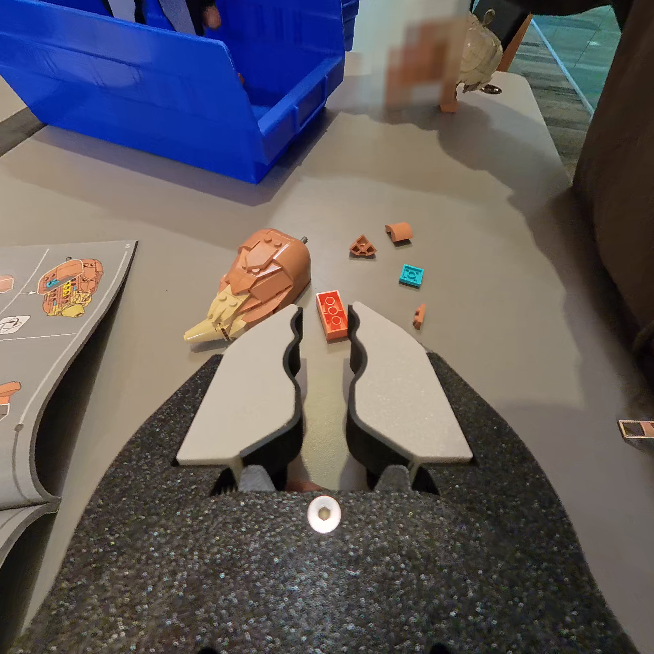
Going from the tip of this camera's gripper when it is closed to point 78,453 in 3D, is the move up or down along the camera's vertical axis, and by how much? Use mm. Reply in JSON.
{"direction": "down", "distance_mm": 76}

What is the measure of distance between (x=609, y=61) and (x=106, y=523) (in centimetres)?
472.1

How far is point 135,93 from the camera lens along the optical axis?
0.225m

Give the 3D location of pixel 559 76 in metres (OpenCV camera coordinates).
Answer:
(2.272, -2.449, 2.682)

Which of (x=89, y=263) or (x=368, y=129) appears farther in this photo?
(x=368, y=129)

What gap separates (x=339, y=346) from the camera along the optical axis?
18.4 cm

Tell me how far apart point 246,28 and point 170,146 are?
19.6 cm

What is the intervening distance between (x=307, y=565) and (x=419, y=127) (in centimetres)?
42.8

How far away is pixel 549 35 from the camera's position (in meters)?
3.142

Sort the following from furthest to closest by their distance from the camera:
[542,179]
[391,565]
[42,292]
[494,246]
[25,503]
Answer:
[542,179] > [494,246] > [42,292] > [25,503] > [391,565]

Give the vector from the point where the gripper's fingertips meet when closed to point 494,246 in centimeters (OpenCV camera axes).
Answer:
(14.7, -6.1, 9.5)

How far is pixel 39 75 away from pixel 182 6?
0.145m

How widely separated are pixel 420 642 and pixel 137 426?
166mm

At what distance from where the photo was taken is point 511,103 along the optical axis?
386mm

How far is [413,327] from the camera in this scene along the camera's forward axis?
0.636ft

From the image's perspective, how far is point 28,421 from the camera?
12.4cm

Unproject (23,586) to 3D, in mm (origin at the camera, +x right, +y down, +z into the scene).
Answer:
(-131, 112, 118)

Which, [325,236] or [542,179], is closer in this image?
[325,236]

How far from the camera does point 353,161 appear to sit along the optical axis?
295mm

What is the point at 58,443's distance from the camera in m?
0.147

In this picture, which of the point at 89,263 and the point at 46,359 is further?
the point at 89,263

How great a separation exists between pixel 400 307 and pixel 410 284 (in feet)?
0.079

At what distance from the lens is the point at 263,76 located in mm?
354

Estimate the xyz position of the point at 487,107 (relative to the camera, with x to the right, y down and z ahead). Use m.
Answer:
(0.219, -0.299, 0.375)

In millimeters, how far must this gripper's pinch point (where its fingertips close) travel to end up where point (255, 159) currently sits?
177

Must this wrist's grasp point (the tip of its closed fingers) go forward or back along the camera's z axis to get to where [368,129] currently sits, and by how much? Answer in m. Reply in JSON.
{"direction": "forward", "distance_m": 0.187}

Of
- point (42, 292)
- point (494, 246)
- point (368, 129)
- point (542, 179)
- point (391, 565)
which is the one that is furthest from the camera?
point (368, 129)
